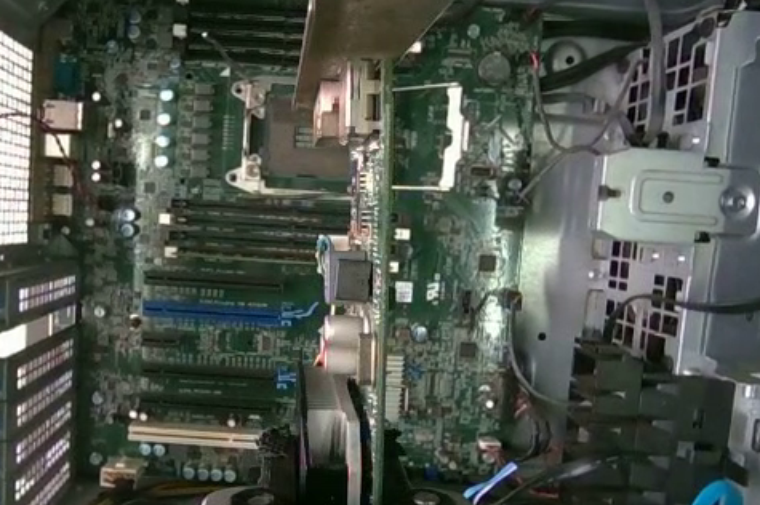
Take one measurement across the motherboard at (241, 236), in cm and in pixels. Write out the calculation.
Physical size ≈ 29.5 cm
Edges: (66, 234), (518, 240)
Apparent size = √((518 - 66)² + (240 - 234)²) = 452 px
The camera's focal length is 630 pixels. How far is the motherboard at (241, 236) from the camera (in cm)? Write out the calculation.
Distance = focal length × physical size / apparent size = 630 × 29.5 / 452 = 41.1 cm
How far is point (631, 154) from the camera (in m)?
0.33
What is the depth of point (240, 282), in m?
0.41
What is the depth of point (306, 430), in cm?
12.9
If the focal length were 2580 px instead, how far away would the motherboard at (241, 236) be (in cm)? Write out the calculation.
Distance = focal length × physical size / apparent size = 2580 × 29.5 / 452 = 168.4 cm
